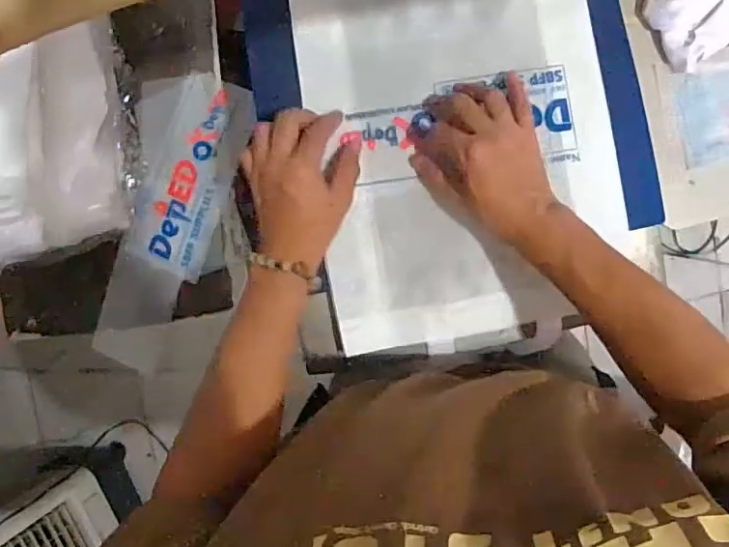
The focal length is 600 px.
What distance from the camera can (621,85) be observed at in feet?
1.711

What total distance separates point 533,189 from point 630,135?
144mm

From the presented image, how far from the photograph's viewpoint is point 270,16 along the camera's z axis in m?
0.541

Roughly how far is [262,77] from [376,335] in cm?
27.6

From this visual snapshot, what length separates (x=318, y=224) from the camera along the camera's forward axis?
0.495 metres

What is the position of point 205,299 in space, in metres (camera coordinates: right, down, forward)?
(-0.192, 0.035, 0.705)

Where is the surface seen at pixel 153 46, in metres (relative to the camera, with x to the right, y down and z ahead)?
(-0.276, -0.275, 0.684)

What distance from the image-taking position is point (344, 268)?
56.4cm

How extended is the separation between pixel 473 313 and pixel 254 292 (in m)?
0.209

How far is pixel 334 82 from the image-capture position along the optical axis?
0.550m

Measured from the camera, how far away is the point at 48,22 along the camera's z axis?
0.134 meters

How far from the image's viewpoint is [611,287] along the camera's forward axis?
440mm

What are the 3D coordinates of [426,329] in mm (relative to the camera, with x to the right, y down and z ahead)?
(58, 54, 568)

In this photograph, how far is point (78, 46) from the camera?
60.1 cm

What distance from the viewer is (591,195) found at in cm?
53.4
